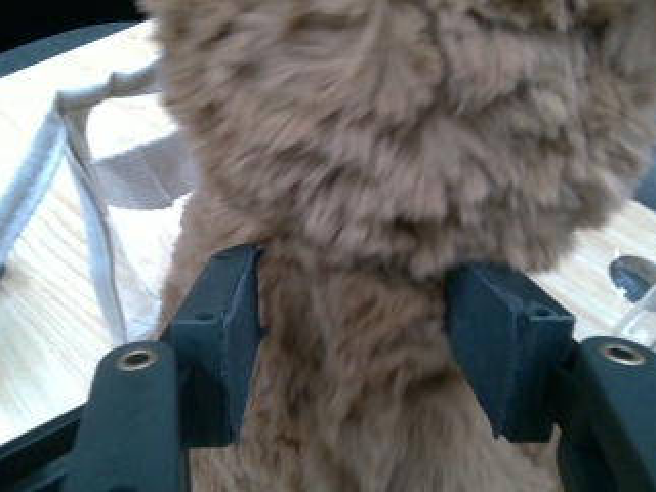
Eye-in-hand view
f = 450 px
[request] How far from the spot at <462, 48> is the plush toy near <396, 154> (millimeters)?
[reply] ~21 mm.
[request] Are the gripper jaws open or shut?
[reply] The jaws are apart, with brown fur between them.
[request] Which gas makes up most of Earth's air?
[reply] Nitrogen
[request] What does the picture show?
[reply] A close view of a fluffy brown plush item between two dark gripper fingers, above a light wooden surface.
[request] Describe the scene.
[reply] A brown, furry plush object fills most of the view, with the dark jaws of a gripper on either side of it. Behind it is a light wood-grain surface with a pale grey fabric strap on the left. Part of something clear and a dark round spot can be seen at the right edge.
[request] Taking 100 mm as the threshold, is the plush toy near <396, 154> beyond it from the camera?
[reply] No.
